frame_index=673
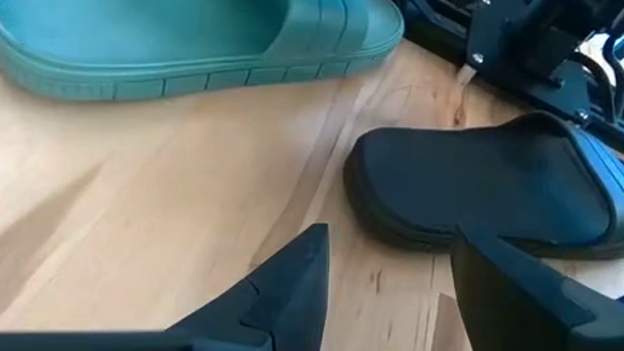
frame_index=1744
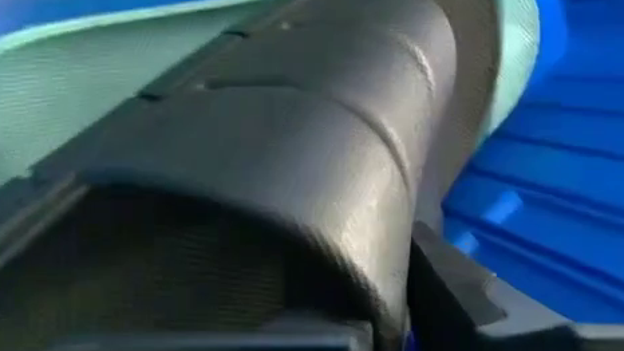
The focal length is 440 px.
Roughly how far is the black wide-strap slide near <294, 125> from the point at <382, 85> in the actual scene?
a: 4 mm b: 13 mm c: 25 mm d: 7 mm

c

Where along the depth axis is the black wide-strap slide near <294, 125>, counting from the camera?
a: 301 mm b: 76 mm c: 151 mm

b

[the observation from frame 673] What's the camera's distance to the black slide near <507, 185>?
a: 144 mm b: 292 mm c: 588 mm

b

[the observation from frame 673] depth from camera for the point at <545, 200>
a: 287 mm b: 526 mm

a

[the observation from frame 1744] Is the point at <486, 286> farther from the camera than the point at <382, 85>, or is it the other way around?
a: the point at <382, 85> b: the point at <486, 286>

a

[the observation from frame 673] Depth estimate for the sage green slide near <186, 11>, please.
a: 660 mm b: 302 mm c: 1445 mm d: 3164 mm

b

